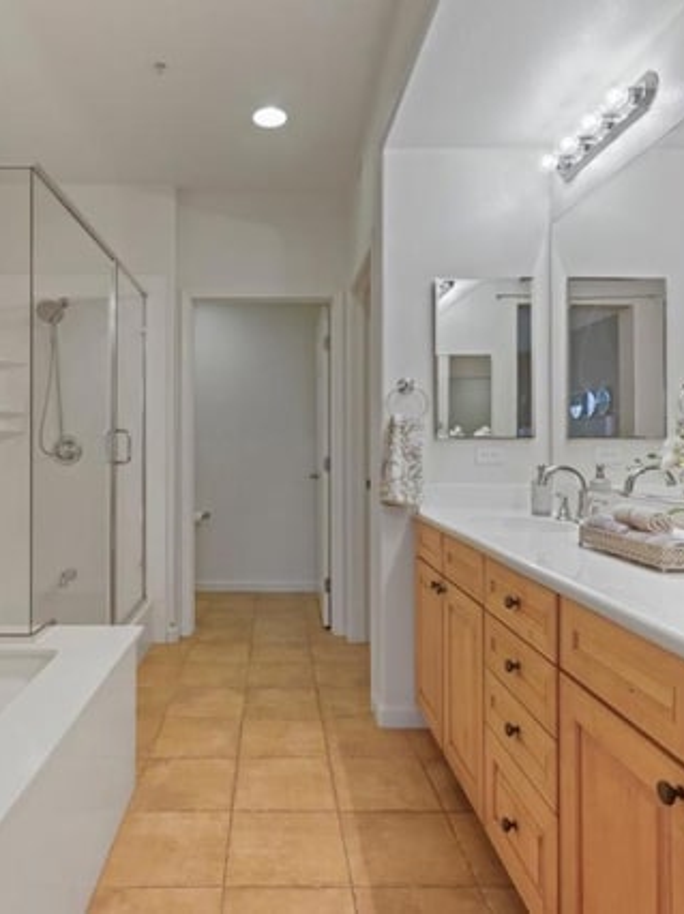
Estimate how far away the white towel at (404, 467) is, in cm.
246.7
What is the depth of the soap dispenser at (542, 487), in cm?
239.5
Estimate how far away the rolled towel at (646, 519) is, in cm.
147.4
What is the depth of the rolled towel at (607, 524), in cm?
158.9
